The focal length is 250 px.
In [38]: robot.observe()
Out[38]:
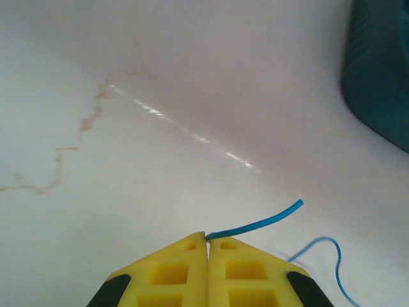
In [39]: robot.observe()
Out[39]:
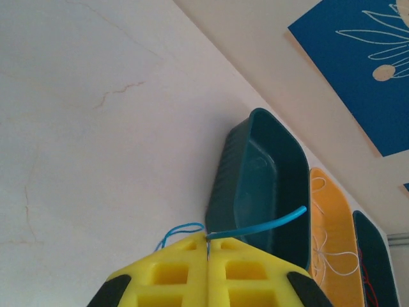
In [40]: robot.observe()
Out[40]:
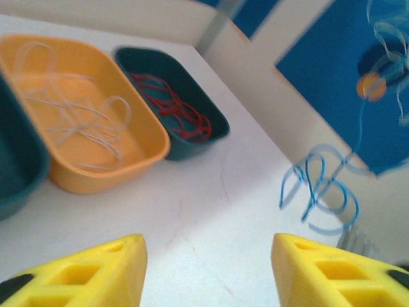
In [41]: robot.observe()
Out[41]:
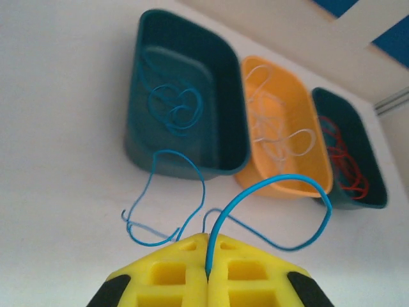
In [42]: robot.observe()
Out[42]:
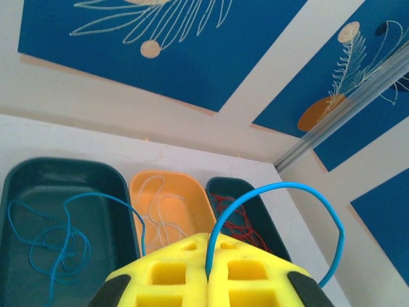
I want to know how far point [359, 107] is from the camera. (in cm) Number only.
76.0
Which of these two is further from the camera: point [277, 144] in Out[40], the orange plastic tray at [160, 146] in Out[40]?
point [277, 144] in Out[40]
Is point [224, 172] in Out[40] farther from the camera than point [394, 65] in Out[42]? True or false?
False.
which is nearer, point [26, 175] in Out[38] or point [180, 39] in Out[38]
point [26, 175] in Out[38]
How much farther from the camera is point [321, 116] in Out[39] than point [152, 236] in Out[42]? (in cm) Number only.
13.0
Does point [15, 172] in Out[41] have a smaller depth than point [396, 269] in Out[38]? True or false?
False.
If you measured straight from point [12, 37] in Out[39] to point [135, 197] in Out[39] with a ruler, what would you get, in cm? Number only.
20.6
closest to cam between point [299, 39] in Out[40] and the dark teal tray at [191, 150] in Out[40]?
dark teal tray at [191, 150] in Out[40]
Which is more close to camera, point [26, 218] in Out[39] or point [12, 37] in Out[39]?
point [26, 218] in Out[39]
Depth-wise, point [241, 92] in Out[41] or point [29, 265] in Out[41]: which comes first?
point [29, 265] in Out[41]
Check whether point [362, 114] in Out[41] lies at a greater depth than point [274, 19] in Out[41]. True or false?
True.
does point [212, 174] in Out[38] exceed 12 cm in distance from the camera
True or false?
True.
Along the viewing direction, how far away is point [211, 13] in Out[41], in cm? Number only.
52.9
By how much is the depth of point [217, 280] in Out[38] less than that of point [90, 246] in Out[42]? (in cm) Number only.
32.7
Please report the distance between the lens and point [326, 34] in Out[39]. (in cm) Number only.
45.5
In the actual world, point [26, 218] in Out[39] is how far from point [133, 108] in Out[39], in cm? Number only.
17.0
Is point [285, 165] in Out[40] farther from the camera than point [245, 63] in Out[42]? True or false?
True.
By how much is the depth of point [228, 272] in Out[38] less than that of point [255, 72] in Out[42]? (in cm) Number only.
50.1
